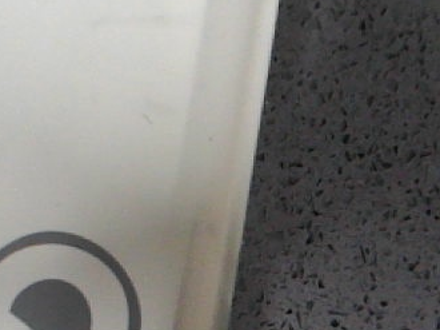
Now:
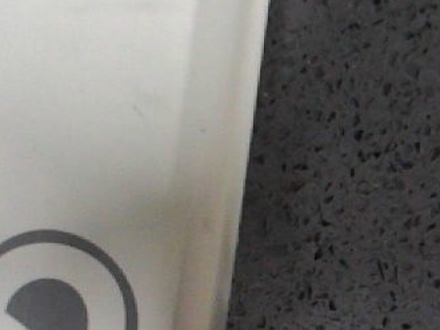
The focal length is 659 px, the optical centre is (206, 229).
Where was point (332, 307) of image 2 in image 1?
[321, 286]
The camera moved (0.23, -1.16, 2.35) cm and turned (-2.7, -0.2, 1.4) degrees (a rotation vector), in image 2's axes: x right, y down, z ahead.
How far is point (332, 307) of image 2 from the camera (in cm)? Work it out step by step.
Same point in image 1: (321, 286)
Lens distortion: small
Corrected for the turn = (321, 286) rotated by (2.7, 0.2, -1.4) degrees = (324, 252)
Parallax in y = 252 − 307 = -55 px
Pixels from centre = 252 − 229 = 23 px
Depth = (focal length × move down − pixels from centre × move ahead) ÷ parallax = (659 × (-1.16) − 23 × 2.35) ÷ (-55) = (-764.44 − 54.05) ÷ (-55) = -818.49 ÷ (-55) = 14.9 cm
